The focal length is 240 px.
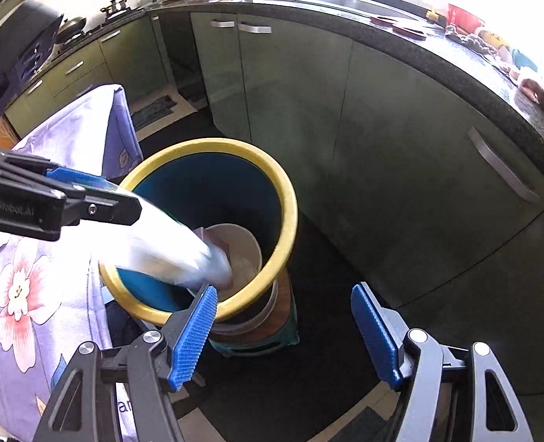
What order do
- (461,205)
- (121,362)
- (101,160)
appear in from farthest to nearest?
(461,205)
(101,160)
(121,362)

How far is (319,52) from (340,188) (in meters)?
0.349

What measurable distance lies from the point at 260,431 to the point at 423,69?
3.324 feet

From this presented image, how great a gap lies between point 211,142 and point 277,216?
128mm

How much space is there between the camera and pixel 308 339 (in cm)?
75.1

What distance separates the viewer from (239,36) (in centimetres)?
54.5

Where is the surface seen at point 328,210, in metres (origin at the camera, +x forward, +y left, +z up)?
(0.740, -0.175, 0.032)

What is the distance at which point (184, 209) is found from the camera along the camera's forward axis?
353 millimetres

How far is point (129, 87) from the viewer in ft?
4.563

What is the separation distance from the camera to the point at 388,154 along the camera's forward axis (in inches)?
16.00

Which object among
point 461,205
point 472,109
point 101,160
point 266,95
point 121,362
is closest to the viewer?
point 121,362

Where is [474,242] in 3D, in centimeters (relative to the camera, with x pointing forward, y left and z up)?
(31.5, -35.8, -3.4)

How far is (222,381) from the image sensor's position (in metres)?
0.680

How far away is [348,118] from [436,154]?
19.6 centimetres

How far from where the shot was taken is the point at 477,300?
1.158 feet

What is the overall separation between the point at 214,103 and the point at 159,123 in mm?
610

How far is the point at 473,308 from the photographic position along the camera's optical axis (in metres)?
0.369

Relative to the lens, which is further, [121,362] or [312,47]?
[312,47]

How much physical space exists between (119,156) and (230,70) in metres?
0.483

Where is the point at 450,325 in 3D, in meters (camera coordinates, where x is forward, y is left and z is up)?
(0.466, -0.475, -0.277)

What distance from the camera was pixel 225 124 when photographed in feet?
3.541

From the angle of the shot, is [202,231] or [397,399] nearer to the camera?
[202,231]
